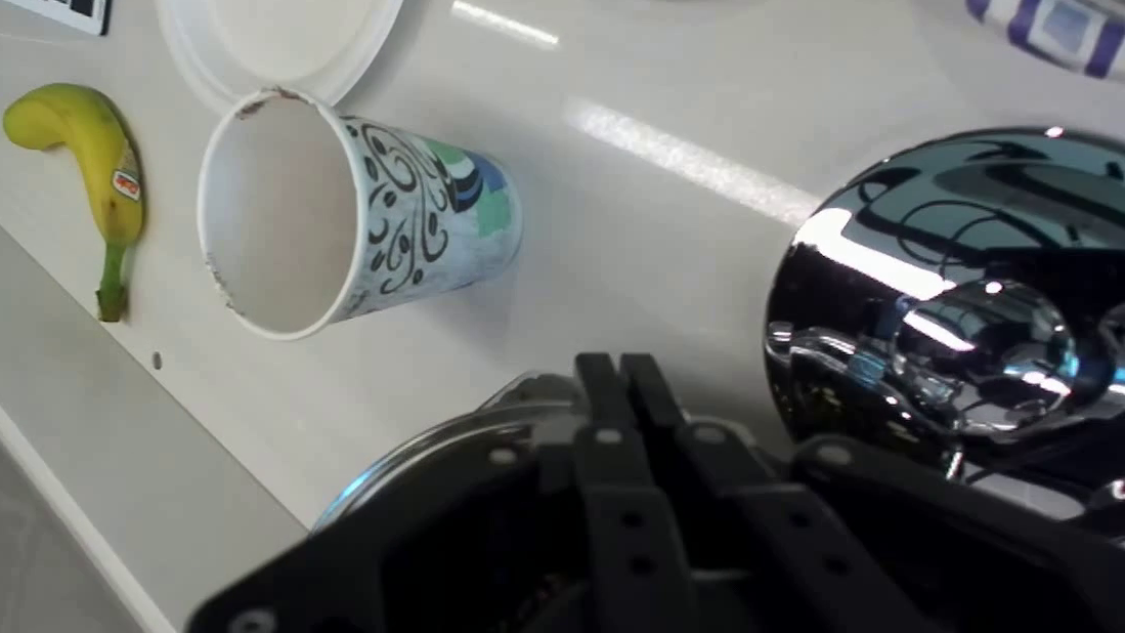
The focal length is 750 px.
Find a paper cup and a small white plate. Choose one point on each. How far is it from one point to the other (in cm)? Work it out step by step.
Paper cup: at (372, 203), depth ≈ 23.8 cm
Small white plate: at (267, 20), depth ≈ 41.4 cm
Gap across the image ≈ 15.4 cm
Depth gap = 41.4 - 23.8 = 17.6 cm
Straight-line distance = √(gap across the image² + depth gap²) = √(15.4² + 17.6²) = 23.4 cm
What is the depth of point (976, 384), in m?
0.228
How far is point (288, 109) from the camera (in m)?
0.256
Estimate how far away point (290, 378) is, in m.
0.438
